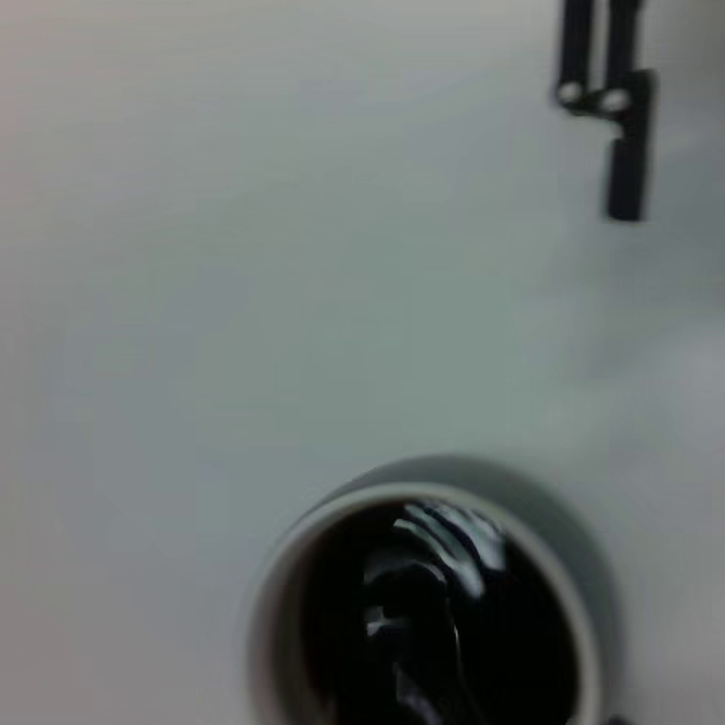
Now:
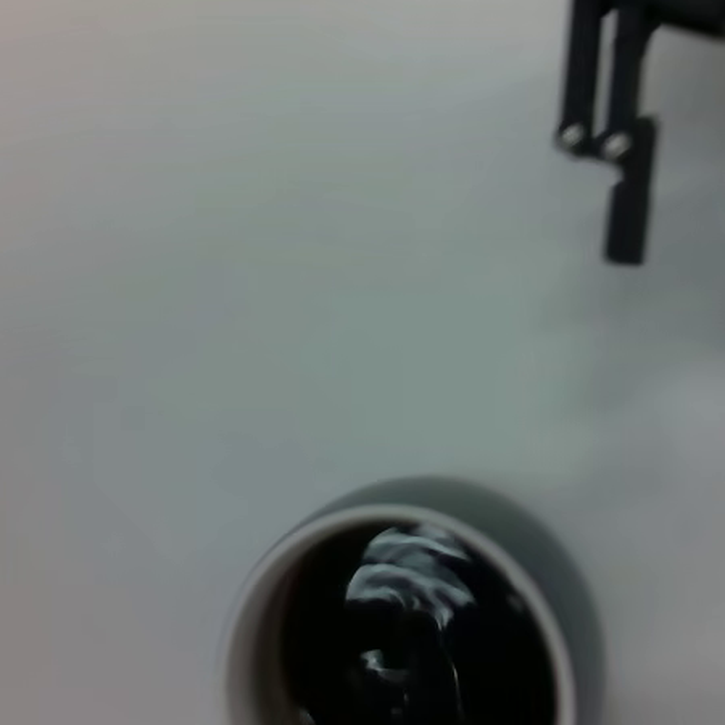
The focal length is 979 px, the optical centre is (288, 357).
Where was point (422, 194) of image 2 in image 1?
[419, 171]
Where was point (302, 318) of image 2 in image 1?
[304, 303]
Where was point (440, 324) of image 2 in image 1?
[443, 302]
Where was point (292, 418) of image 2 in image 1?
[299, 403]
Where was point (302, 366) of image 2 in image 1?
[306, 351]
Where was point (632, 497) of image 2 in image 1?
[645, 465]
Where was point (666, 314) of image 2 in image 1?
[671, 280]
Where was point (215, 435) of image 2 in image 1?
[222, 425]
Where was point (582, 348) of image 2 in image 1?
[588, 318]
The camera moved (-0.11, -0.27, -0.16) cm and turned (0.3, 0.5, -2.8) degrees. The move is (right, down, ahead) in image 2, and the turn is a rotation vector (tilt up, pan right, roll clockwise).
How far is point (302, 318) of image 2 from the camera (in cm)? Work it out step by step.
In image 1: (304, 303)
Lens distortion: small
Corrected for the turn = (304, 303) rotated by (-0.3, -0.5, 2.8) degrees = (298, 309)
Parallax in y = 309 - 318 = -9 px, too small to triangulate
Depth ≈ 28.4 cm
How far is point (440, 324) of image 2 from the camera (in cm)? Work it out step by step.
In image 1: (443, 302)
Lens distortion: small
Corrected for the turn = (443, 302) rotated by (-0.3, -0.5, 2.8) degrees = (437, 315)
Parallax in y = 315 - 324 = -9 px, too small to triangulate
Depth ≈ 27.2 cm
